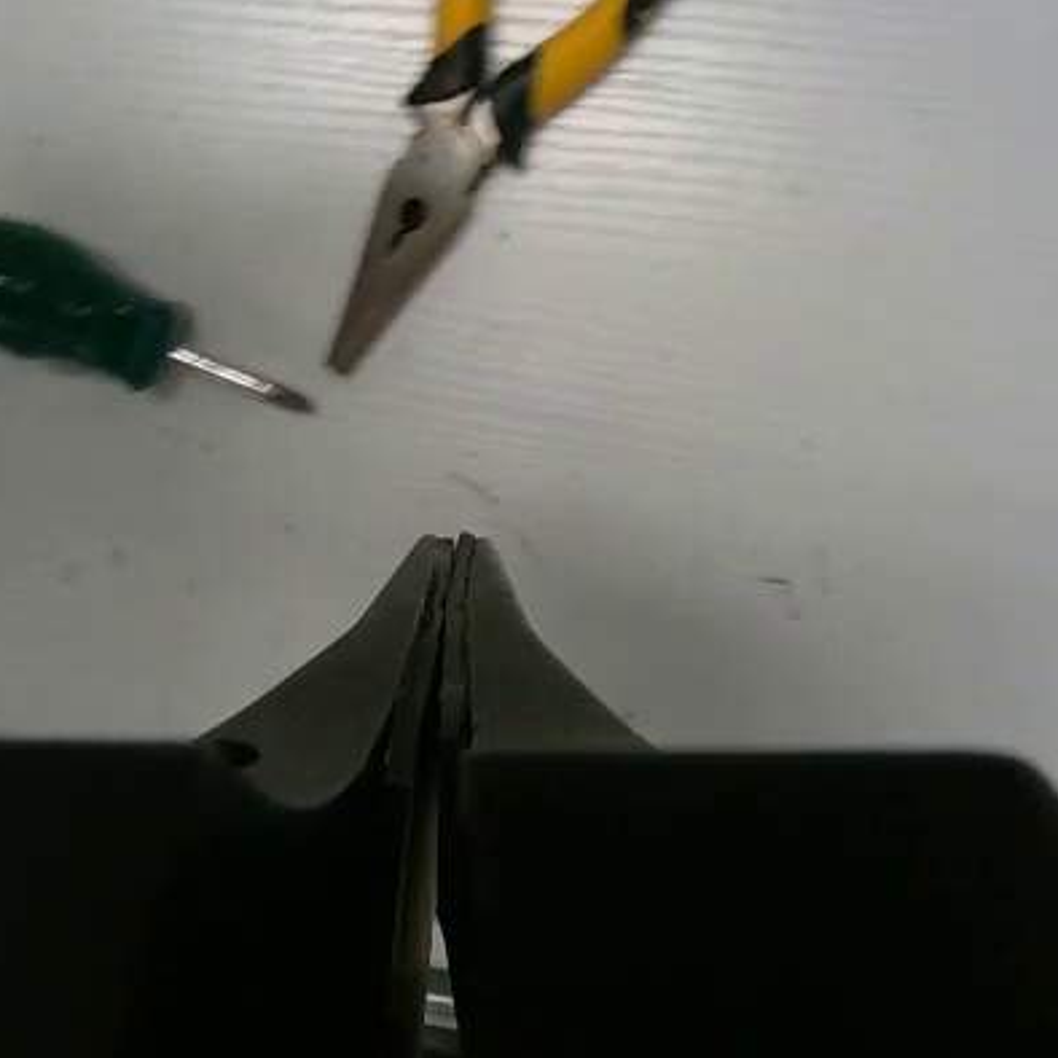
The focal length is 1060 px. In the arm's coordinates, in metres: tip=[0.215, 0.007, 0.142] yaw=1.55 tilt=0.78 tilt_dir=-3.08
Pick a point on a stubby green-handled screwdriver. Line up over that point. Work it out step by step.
Stubby green-handled screwdriver: at (25, 291)
Where the gripper would land: (520, 450)
Offset right in the image ≈ -0.123 m
Offset up in the image ≈ 0.041 m
Image right, in the arm's axes = (cos(yaw), sin(yaw)) = (cos(1.55), sin(1.55)) = (0.021, 1.000)
Image up, in the arm's axes = (-sin(yaw), cos(yaw)) = (-1.000, 0.021)
Move = offset right · image right + offset up · image up = -0.123 · (0.021, 1.000) + 0.041 · (-1.000, 0.021) = (-0.044, -0.122) m
Goal = tip + move = (0.215, 0.007) + (-0.044, -0.122) = (0.171, -0.115) m
Distance to move = √((-0.044)² + (-0.122)²) = 0.130 m
Lined up before moving (within 0.02 m)? 0.130 ≥ 0.02, so no
